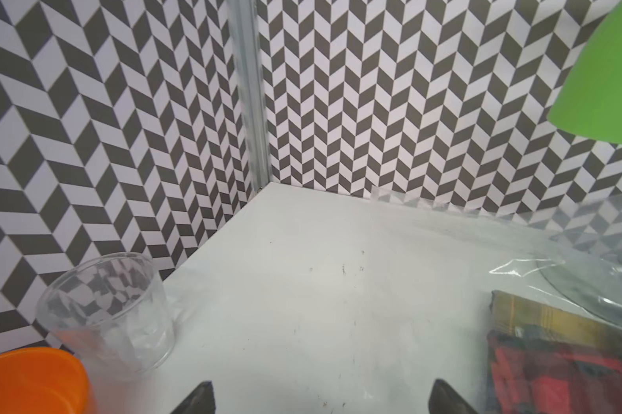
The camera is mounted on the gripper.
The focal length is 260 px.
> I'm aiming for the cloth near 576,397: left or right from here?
Right
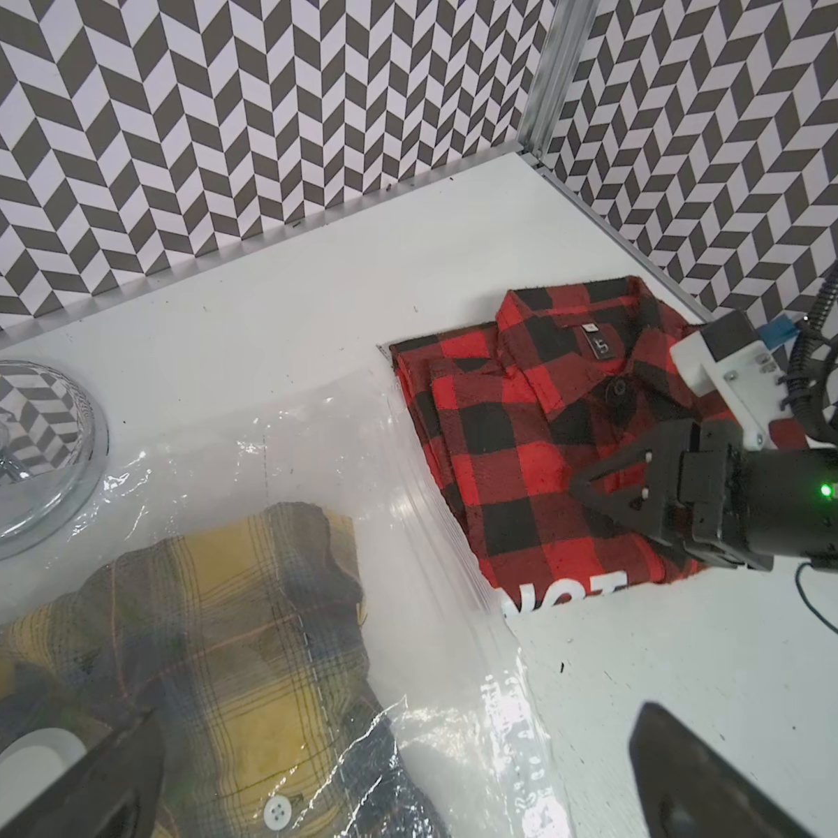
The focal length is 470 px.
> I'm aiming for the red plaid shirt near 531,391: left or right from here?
Right
